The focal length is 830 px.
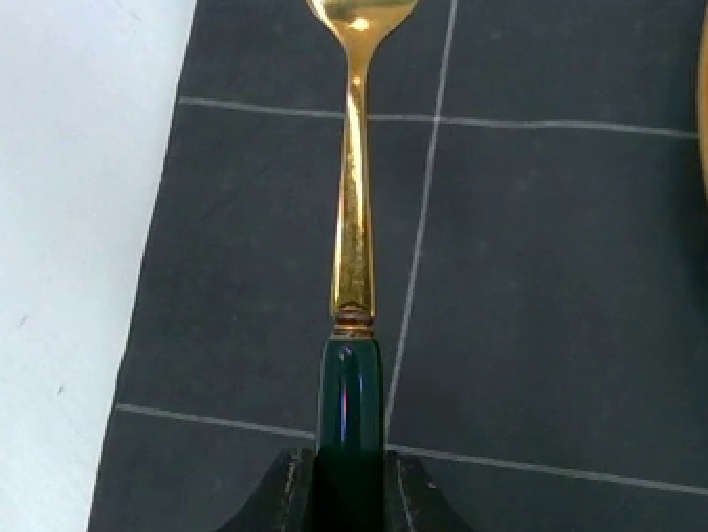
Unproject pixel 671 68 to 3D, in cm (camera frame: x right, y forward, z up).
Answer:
(8.0, 21.4, 4.9)

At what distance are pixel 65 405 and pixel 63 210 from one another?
0.189 feet

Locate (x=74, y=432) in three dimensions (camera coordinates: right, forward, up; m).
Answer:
(-0.080, 0.231, -0.048)

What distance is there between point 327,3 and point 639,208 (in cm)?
10.0

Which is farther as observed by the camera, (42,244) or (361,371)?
(42,244)

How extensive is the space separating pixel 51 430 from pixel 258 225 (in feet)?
0.28

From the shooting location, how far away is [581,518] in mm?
195

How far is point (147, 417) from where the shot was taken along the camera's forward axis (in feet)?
0.74

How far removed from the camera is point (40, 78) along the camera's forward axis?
0.842 ft

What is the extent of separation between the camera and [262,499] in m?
0.11

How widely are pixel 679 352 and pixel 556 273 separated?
1.39 inches

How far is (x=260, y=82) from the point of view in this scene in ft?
0.78

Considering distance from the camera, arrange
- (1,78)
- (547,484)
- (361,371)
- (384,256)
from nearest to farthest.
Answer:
(361,371) < (547,484) < (384,256) < (1,78)

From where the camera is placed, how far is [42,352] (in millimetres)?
238

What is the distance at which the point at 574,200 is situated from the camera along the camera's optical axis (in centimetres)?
21.2

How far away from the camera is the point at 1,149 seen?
0.836ft

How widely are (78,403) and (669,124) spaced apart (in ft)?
0.58

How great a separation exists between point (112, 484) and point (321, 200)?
0.10 metres

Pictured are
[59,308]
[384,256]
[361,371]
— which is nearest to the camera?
[361,371]

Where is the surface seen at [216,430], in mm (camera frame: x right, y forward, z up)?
(-37, 219, -44)

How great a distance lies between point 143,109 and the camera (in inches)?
9.72

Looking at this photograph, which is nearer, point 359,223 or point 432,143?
point 359,223

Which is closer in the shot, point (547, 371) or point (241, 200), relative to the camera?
point (547, 371)
